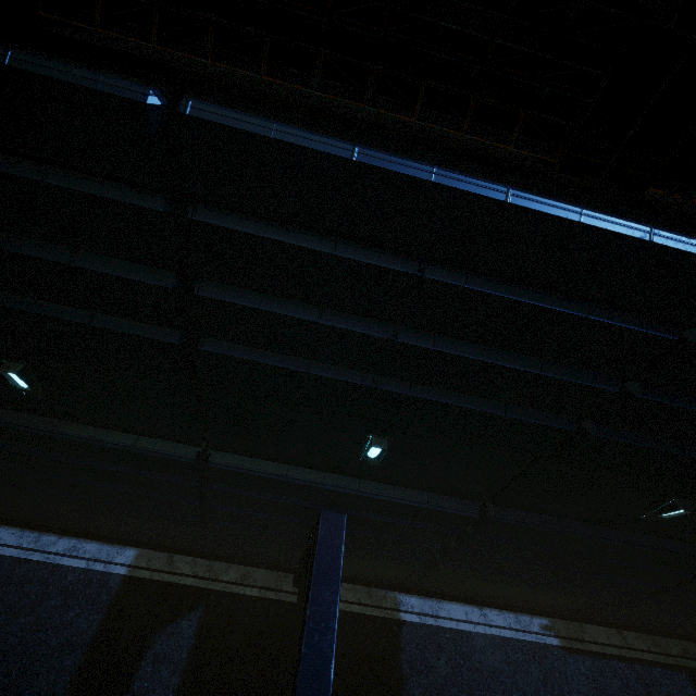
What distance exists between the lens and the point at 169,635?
927 cm

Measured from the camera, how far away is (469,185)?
10.7ft

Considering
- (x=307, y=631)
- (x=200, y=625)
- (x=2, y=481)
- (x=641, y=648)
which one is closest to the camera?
(x=307, y=631)

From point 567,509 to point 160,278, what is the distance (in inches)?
339

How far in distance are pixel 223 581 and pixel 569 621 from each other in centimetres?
1145

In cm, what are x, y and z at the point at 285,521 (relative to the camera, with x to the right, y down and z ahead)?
(-149, 414, 830)

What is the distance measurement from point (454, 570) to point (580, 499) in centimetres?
426

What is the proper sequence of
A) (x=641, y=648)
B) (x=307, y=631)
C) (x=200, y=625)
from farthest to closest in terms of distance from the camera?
1. (x=641, y=648)
2. (x=200, y=625)
3. (x=307, y=631)

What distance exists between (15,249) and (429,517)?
8.21 metres

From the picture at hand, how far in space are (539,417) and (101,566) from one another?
1225 cm

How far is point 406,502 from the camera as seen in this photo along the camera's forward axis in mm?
7246

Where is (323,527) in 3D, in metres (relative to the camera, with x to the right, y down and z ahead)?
(-0.52, 3.82, 7.38)

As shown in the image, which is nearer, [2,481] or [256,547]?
[2,481]

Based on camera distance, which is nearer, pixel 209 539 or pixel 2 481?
pixel 2 481

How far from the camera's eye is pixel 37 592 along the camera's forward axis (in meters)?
9.32

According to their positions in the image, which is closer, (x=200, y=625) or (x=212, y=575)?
(x=200, y=625)

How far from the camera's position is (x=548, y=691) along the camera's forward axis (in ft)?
33.4

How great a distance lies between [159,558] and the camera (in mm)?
10461

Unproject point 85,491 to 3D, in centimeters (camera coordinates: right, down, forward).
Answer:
(-614, 334, 813)

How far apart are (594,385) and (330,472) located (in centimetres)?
485

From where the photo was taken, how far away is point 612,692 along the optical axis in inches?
414

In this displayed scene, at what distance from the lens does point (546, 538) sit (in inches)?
306

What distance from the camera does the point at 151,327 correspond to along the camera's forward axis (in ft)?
15.8
